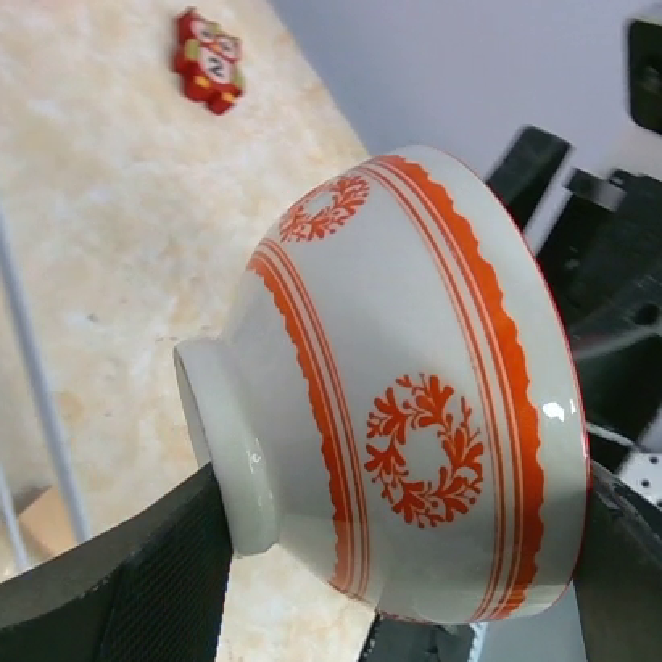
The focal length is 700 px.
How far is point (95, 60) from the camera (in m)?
0.466
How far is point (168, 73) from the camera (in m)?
0.516
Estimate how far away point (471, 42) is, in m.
0.670
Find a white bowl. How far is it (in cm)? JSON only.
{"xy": [380, 385], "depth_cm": 12.1}
